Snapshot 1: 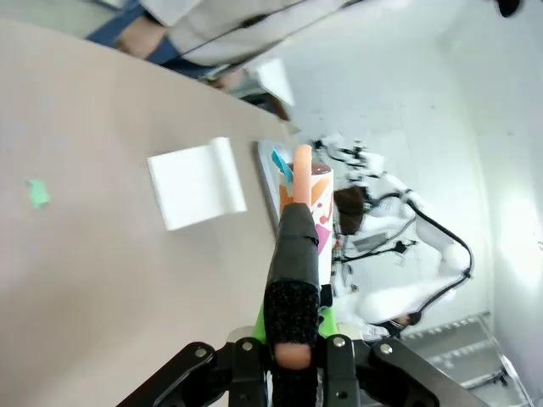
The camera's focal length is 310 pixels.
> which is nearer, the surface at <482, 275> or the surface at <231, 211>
The surface at <231, 211>.
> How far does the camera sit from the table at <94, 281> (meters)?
0.263 m.
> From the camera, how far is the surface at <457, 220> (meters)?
3.352 m.
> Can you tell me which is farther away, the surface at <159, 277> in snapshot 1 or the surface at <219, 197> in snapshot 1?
The surface at <219, 197> in snapshot 1.
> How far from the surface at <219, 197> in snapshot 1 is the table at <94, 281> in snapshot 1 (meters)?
0.208 m.
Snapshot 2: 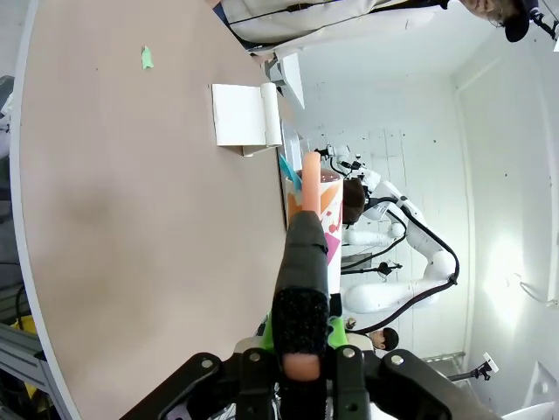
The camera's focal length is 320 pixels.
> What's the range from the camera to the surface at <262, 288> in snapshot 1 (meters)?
0.653 m.
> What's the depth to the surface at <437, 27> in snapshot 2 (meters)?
2.420 m.
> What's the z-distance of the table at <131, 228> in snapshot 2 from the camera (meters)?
0.265 m.
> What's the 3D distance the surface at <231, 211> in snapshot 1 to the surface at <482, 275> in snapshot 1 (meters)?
4.136 m.
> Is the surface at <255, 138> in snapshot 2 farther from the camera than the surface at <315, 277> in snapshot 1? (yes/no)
Yes.
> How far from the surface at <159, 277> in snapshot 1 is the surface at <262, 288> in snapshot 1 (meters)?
0.331 m.
